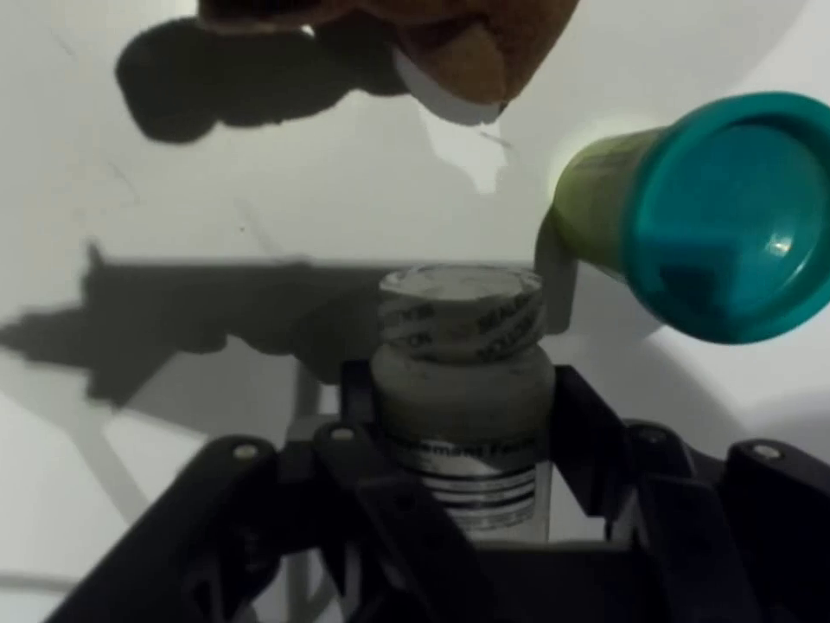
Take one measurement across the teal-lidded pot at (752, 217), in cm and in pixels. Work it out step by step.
Real span ~ 5.0 cm
Opposite edges: (686, 115), (761, 339)
Span in pixels = sqrt((761 - 686)**2 + (339 - 115)**2) = 236 px
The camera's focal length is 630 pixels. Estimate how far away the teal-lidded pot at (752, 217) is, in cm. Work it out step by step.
Depth = focal length * real span / span in pixels = 630 * 5.0 / 236 = 13.3 cm
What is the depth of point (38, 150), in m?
0.163
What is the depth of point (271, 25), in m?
0.115
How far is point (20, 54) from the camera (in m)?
0.157
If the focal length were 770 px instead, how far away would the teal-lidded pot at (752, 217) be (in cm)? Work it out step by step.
Depth = focal length * real span / span in pixels = 770 * 5.0 / 236 = 16.3 cm
